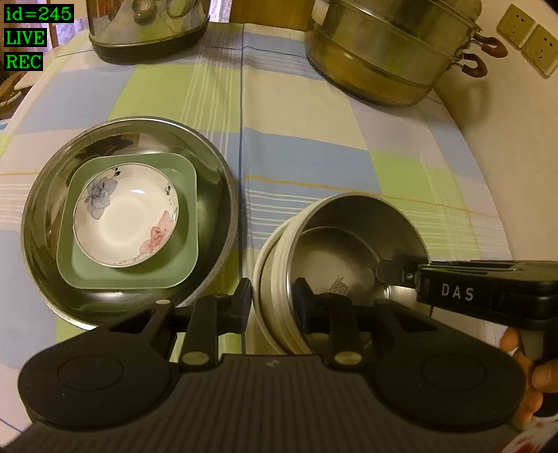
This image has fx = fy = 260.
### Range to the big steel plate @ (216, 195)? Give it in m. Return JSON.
{"answer_m": 0.225}

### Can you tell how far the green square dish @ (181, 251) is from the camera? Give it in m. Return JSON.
{"answer_m": 0.216}

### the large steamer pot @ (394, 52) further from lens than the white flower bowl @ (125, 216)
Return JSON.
{"answer": true}

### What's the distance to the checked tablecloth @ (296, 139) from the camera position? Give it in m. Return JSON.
{"answer_m": 0.303}

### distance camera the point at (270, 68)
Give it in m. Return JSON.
{"answer_m": 0.366}

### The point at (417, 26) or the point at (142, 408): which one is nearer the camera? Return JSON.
{"answer": "point at (142, 408)"}

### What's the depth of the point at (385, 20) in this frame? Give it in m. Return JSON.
{"answer_m": 0.243}

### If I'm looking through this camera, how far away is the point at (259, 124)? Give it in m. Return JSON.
{"answer_m": 0.303}

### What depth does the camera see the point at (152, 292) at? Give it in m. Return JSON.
{"answer_m": 0.188}

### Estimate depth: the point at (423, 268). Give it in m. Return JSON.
{"answer_m": 0.126}

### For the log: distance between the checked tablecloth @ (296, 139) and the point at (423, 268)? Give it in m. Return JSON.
{"answer_m": 0.224}

